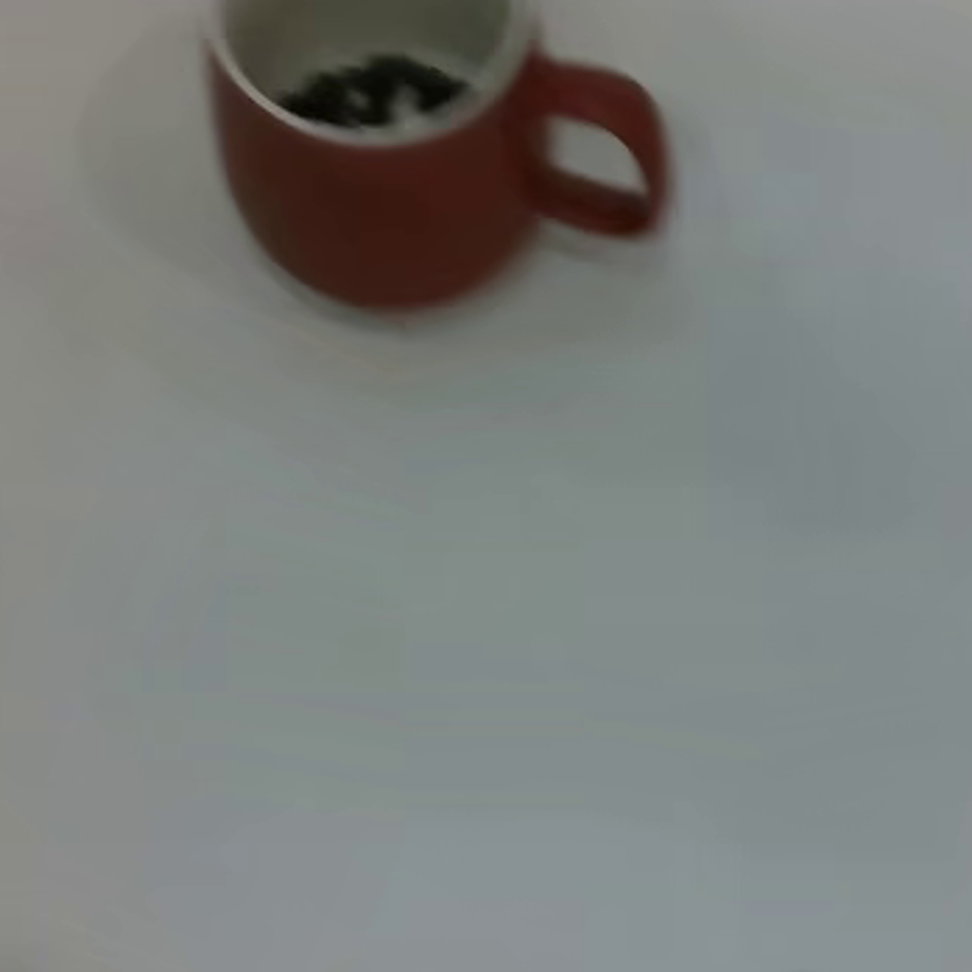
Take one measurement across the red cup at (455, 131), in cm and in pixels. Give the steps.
Real size ≈ 11.8 cm
Edges: (216, 131), (663, 131)
Size in the image = 663 − 216 = 447 px
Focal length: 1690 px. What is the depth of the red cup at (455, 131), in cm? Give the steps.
Depth = focal length × real size ÷ size in the image = 1690 × 11.8 ÷ 447 = 44.6 cm
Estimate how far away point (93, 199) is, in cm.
50.3
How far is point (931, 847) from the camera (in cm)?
46.3
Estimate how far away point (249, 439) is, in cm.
48.5
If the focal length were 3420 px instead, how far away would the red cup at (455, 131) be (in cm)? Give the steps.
Depth = focal length × real size ÷ size in the image = 3420 × 11.8 ÷ 447 = 90.3 cm
